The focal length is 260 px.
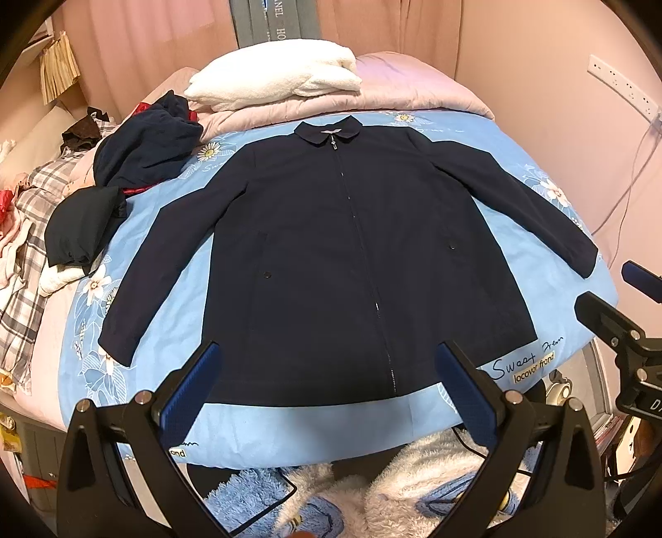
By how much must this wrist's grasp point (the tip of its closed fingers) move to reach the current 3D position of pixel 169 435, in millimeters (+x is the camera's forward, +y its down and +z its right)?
(-72, 20, -53)

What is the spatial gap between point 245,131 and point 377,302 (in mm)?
588

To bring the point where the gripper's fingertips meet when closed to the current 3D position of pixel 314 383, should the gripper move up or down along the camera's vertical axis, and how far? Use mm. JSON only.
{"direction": "down", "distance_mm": 98}

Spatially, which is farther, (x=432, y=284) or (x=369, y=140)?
(x=369, y=140)

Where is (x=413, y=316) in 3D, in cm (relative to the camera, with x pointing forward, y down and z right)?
(31.6, 5.9, 10.9)

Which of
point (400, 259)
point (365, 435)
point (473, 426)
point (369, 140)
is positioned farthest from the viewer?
point (369, 140)

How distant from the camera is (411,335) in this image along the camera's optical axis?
0.30 metres

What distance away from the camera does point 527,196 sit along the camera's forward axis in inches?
15.98

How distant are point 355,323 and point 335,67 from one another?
0.69 metres

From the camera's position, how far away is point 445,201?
0.42 meters

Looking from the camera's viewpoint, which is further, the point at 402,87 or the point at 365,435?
the point at 402,87

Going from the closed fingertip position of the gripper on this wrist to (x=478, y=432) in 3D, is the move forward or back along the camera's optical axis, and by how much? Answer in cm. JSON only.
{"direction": "back", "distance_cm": 6.6}

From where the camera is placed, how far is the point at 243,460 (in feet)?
0.81

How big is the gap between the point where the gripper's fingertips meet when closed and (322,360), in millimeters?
180

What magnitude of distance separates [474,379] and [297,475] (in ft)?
1.35

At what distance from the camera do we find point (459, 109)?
2.062ft

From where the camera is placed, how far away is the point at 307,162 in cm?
49.5

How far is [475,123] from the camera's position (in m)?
0.59

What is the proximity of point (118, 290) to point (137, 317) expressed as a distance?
8.2cm

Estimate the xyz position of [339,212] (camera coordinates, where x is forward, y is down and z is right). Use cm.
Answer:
(41.6, -9.8, 1.5)

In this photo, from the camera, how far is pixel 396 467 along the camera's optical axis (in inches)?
11.01

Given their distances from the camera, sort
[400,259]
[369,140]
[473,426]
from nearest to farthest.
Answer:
[473,426]
[400,259]
[369,140]

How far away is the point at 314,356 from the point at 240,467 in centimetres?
19.4

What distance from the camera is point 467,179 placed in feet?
1.42

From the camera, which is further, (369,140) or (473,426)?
(369,140)

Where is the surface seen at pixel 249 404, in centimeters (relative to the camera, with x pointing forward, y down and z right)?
(27.0, 16.3, -9.9)

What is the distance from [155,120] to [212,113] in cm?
23.3
